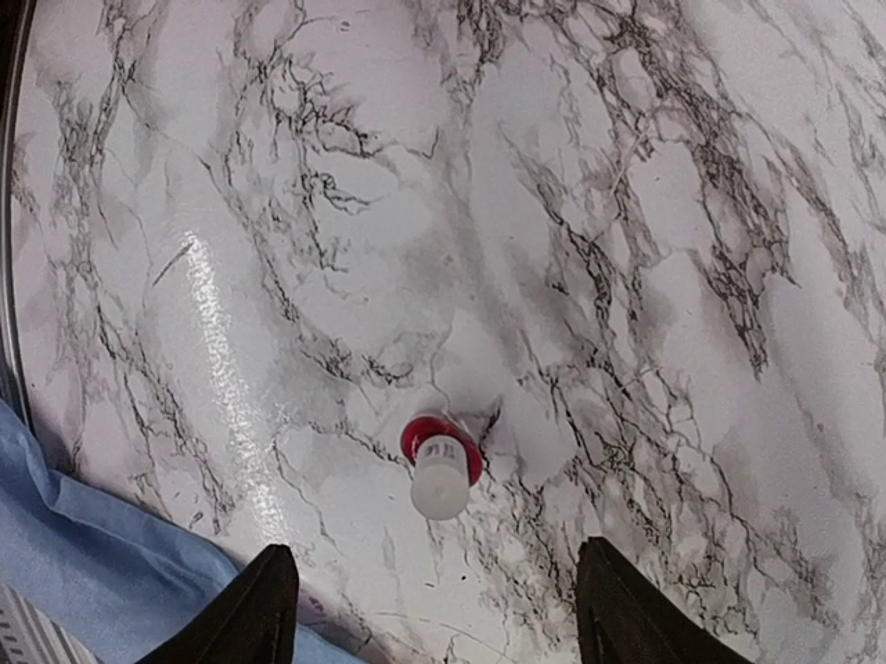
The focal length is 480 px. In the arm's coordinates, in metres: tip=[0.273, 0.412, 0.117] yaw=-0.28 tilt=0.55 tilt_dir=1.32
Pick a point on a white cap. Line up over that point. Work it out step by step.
White cap: at (440, 484)
Going straight down, the gripper lands at: (438, 474)
Offset right in the image ~ 0.002 m
Offset up in the image ~ 0.015 m, after correcting for the viewing angle (in raw pixels, the point is below the landing spot)
Image right, in the arm's axes = (cos(yaw), sin(yaw)) = (cos(-0.28), sin(-0.28)) = (0.961, -0.276)
Image up, in the arm's axes = (-sin(yaw), cos(yaw)) = (0.276, 0.961)
Move = offset right * image right + offset up * image up = 0.002 * (0.961, -0.276) + 0.015 * (0.276, 0.961) = (0.006, 0.014) m
Goal = tip + move = (0.273, 0.412) + (0.006, 0.014) = (0.279, 0.426) m
Distance to move = sqrt(0.006**2 + 0.014**2) = 0.015 m
Lined up before the move (within 0.02 m)? 0.015 < 0.02, so yes
